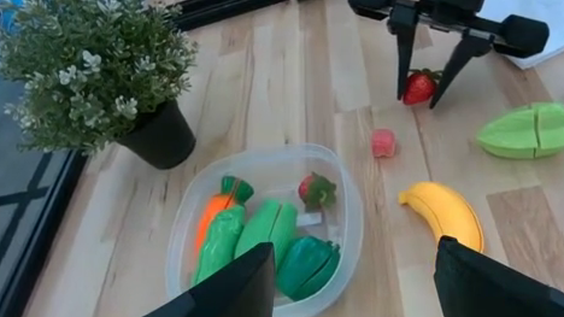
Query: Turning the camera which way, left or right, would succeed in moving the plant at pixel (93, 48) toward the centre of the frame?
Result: left
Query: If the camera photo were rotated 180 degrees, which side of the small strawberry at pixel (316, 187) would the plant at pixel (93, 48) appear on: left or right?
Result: right
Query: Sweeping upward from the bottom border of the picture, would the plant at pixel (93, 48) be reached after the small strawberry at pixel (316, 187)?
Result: yes
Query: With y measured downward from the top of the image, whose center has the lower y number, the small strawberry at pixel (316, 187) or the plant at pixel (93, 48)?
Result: the plant
